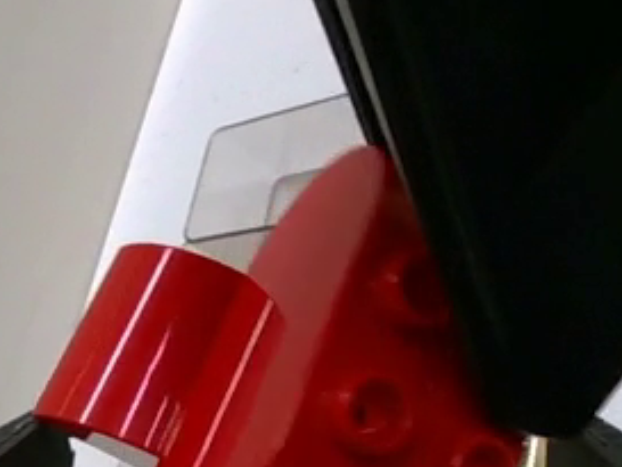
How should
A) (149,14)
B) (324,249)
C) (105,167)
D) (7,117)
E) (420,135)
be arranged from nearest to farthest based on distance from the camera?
1. (420,135)
2. (324,249)
3. (7,117)
4. (105,167)
5. (149,14)

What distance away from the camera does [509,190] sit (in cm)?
8.5

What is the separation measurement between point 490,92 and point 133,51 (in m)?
0.704

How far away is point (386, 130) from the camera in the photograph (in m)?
0.085

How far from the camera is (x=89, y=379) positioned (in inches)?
5.16

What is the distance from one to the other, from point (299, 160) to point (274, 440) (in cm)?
50.0

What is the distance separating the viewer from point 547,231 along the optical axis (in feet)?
0.289

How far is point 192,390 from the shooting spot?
12.9 centimetres

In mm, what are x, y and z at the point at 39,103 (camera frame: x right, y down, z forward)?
(-200, -95, 677)

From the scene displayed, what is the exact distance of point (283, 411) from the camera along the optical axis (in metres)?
0.098

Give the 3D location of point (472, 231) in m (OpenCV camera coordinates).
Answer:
(0.016, 0.000, 0.087)

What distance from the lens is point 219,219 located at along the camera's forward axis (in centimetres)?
55.5

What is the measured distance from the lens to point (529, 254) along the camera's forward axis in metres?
0.089

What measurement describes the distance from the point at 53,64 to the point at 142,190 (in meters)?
0.112

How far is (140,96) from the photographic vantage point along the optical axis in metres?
0.751

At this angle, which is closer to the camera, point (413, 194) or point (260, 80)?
point (413, 194)

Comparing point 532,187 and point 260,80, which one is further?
point 260,80

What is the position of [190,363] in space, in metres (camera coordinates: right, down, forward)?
(-0.018, 0.019, 0.131)

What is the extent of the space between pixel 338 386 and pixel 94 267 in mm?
622

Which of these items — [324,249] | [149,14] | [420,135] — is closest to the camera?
[420,135]

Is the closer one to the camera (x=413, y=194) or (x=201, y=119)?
(x=413, y=194)
